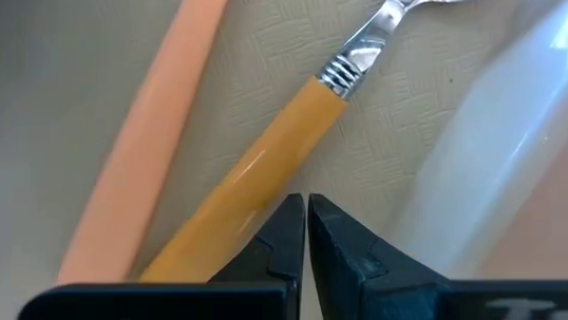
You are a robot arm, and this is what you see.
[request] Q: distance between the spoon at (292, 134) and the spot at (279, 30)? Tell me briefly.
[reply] About 1.3 in apart.
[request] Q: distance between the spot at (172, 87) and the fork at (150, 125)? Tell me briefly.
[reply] About 0.5 in apart.
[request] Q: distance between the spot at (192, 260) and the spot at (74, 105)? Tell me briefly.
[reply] About 2.6 in apart.
